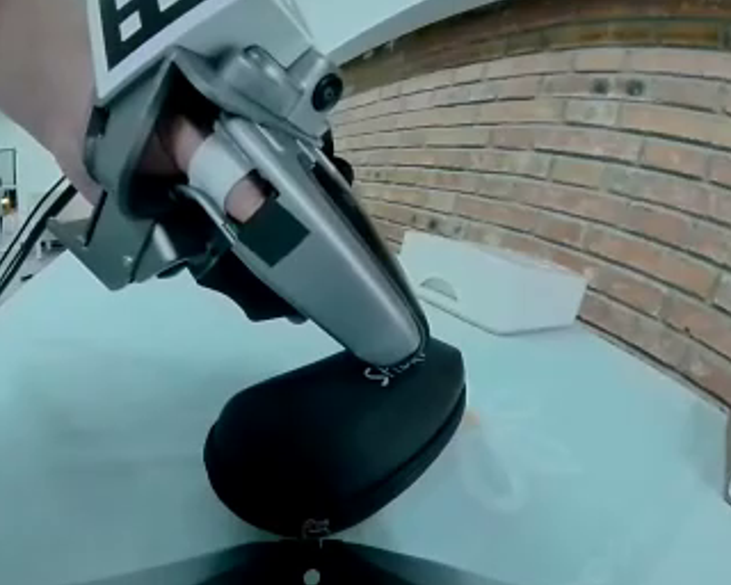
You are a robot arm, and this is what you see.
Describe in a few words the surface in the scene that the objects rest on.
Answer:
a smooth white tabletop
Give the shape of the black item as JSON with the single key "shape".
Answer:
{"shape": "rounded oblong"}
How far from pixel 535,497 is the case @ 325,446, in centimetres?
Answer:
12.7 centimeters
Find the distance between pixel 323,195 and the camera. [centimetres]
Answer:
12.9 centimeters
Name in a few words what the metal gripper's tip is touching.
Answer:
a black zip-up case
Next: pixel 92,154 or pixel 533,538, which is closer to the camera?
Answer:
pixel 92,154
